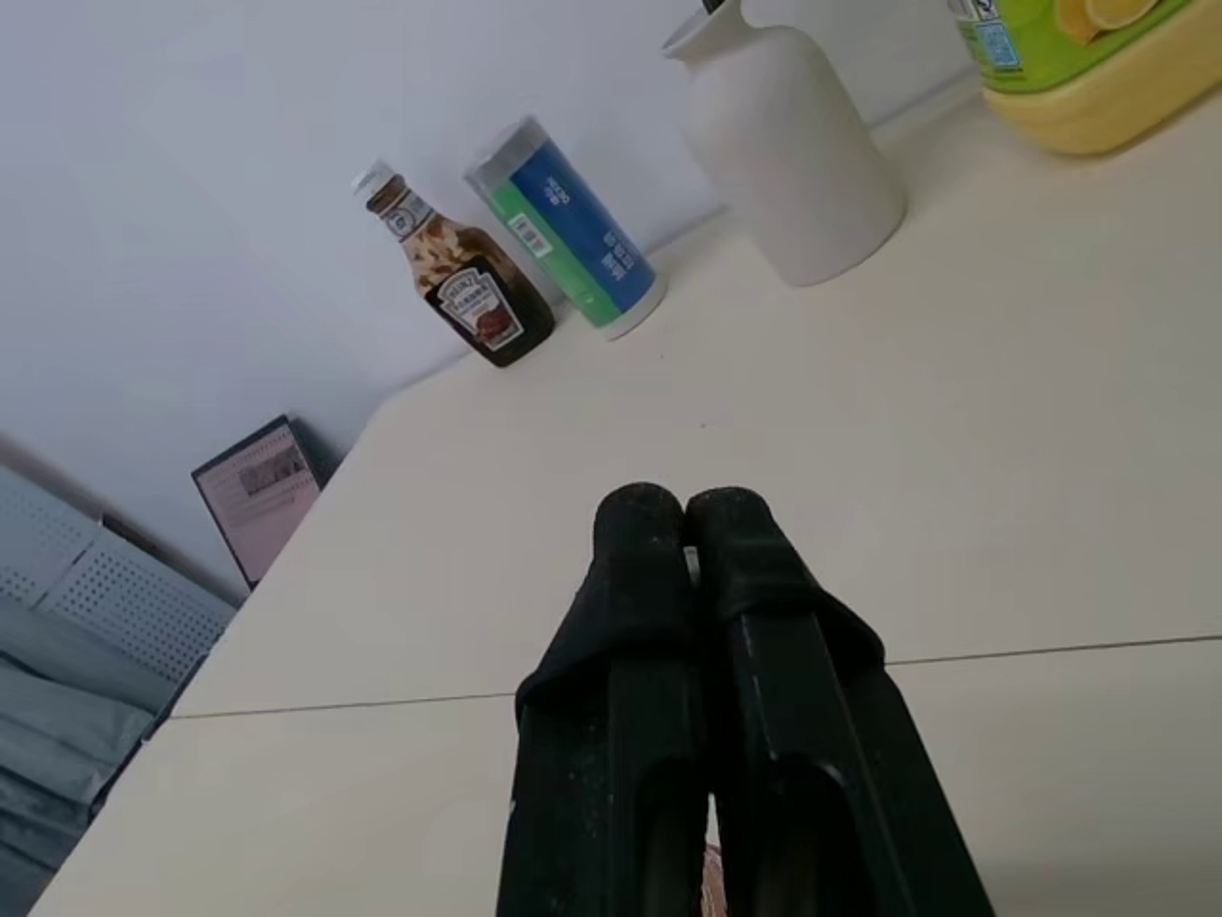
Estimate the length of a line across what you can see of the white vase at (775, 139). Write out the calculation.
Actual size: about 7.8 cm
Edge pixels: (711, 176), (848, 98)
Size in pixels = sqrt((848 - 711)^2 + (176 - 98)^2) = 158 px
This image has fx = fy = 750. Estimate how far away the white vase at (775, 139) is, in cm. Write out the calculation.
Distance from the camera = focal length * actual size / size in pixels = 750 * 7.8 / 158 = 37.0 cm
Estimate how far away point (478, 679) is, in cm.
37.5
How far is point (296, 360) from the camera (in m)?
0.912
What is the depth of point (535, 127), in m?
0.508
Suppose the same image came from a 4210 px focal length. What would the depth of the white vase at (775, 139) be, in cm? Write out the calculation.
Distance from the camera = focal length * actual size / size in pixels = 4210 * 7.8 / 158 = 207.8 cm
